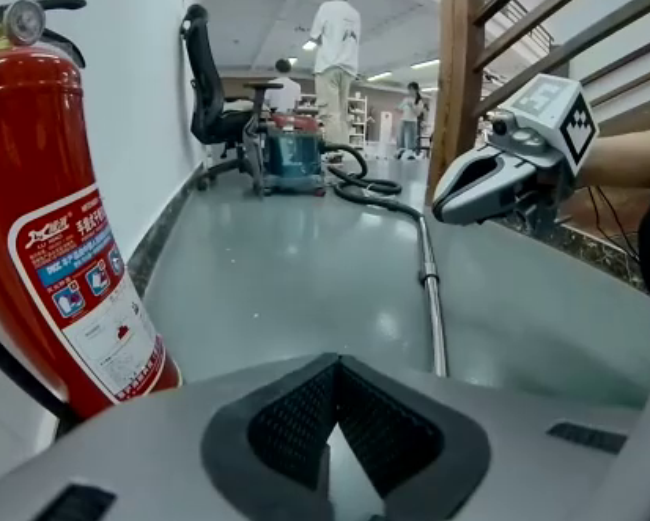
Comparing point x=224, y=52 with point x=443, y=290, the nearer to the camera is point x=443, y=290.
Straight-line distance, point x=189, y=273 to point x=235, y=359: 33 cm.
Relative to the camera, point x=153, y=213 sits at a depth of 66 cm.
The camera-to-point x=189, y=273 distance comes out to 59 cm.
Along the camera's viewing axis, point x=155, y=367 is 21 cm out.
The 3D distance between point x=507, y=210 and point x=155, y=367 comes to 39 cm.
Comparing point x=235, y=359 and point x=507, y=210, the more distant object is point x=235, y=359.
